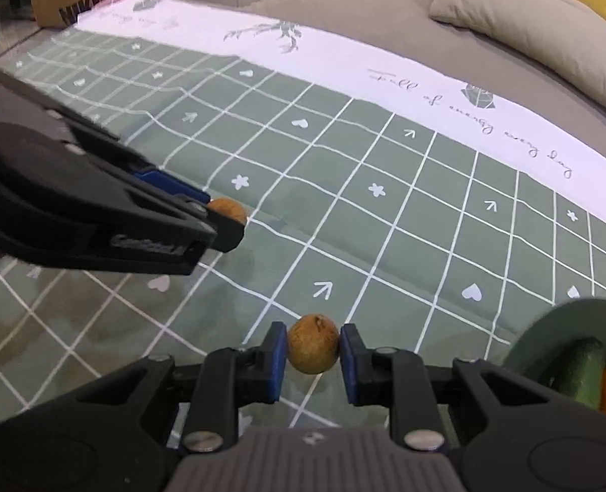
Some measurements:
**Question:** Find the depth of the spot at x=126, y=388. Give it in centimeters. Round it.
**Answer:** 8 cm from the camera.

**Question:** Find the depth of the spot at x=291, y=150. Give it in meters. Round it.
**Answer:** The spot at x=291, y=150 sits about 0.31 m away.

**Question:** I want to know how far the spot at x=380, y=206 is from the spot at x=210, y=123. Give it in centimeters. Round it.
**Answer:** I'd say 17 cm.

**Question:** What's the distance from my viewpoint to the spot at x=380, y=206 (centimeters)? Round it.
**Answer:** About 28 cm from the camera.

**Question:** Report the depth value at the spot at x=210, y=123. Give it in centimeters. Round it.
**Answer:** Around 33 cm.

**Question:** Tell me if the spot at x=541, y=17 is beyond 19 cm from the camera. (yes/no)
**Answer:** Yes

